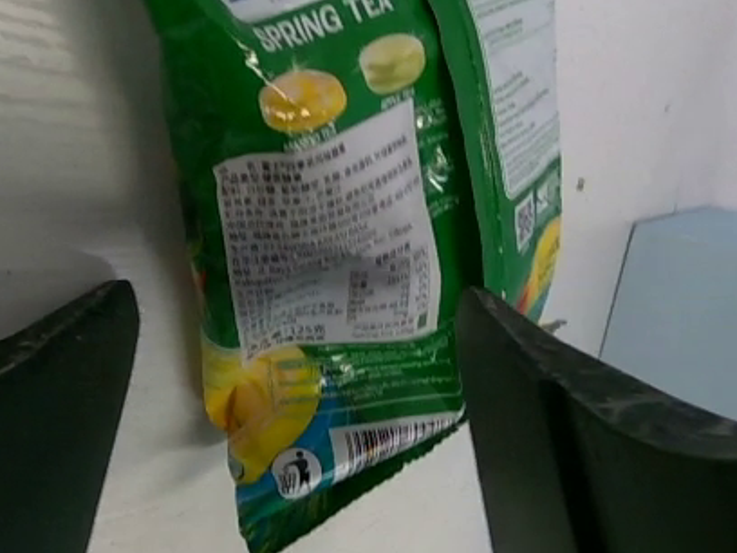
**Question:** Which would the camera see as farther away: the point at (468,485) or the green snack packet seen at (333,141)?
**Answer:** The point at (468,485)

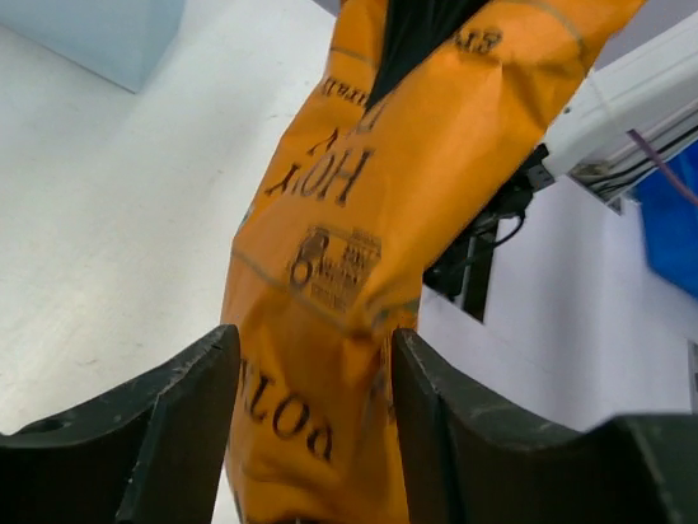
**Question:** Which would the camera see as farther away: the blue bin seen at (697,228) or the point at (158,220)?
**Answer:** The blue bin seen at (697,228)

